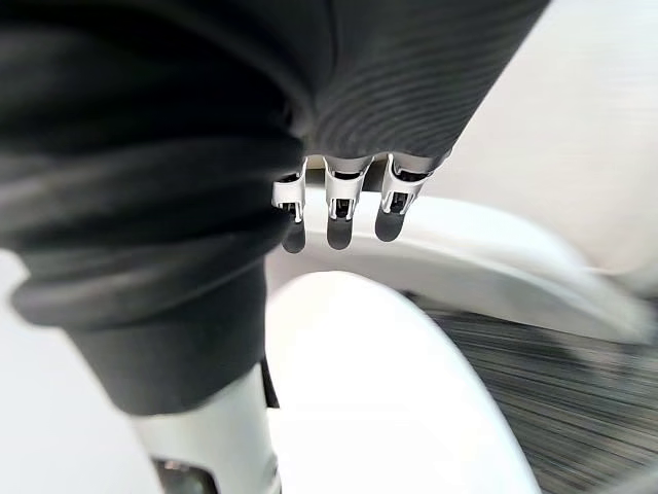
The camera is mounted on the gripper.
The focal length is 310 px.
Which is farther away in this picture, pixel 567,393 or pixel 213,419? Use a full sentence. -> Comparing how far pixel 567,393 and pixel 213,419 are from the camera, the farther is pixel 567,393.
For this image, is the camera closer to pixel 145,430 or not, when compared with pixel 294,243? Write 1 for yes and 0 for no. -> 1
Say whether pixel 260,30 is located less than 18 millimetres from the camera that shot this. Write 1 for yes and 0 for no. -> 0
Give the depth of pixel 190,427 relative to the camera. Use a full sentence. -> In this image, the depth of pixel 190,427 is roughly 66 millimetres.
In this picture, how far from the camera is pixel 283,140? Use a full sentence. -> Relative to the camera, pixel 283,140 sits at a depth of 58 millimetres.
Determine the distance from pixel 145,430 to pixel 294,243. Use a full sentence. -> The segment joining pixel 145,430 and pixel 294,243 has a length of 102 millimetres.
